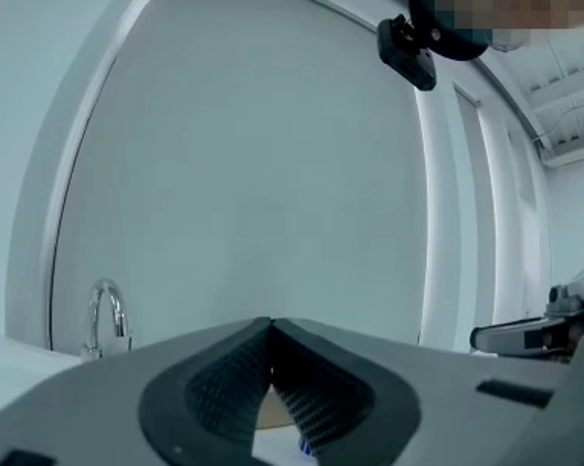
The surface at (375, 227) has a depth from the camera of 976mm.
The surface at (310, 133) has a depth from the camera of 865mm.
The surface at (107, 131) has a depth from the camera of 561mm.
The surface at (166, 306) has a depth from the camera of 627mm.
